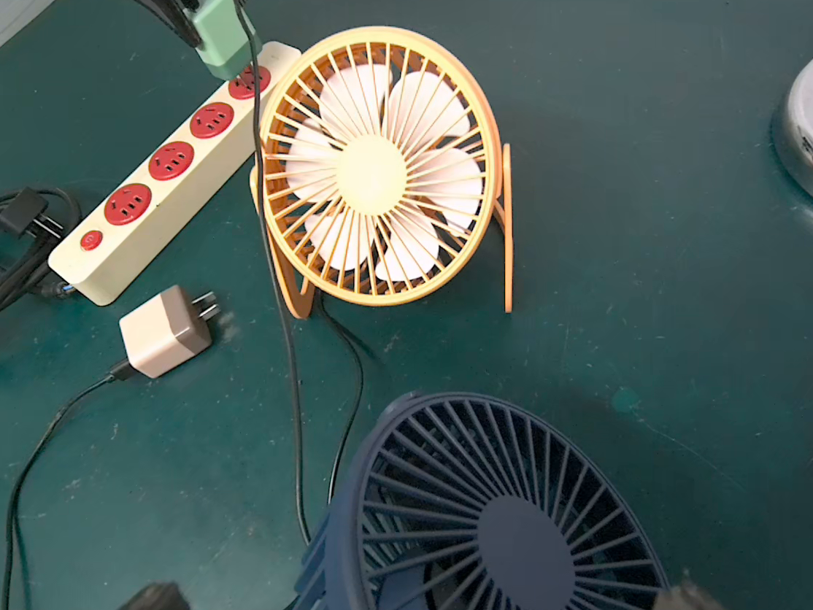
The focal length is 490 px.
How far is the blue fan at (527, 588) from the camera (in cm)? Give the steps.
Real span ≈ 13.0 cm
Edge pixels: (296, 588), (663, 588)
Span in pixels = 663 - 296 = 367 px
Depth = focal length · real span / span in pixels = 490 · 13.0 / 367 = 17.4 cm
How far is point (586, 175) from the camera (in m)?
0.355
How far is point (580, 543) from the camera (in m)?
0.190
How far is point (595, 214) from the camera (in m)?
0.339
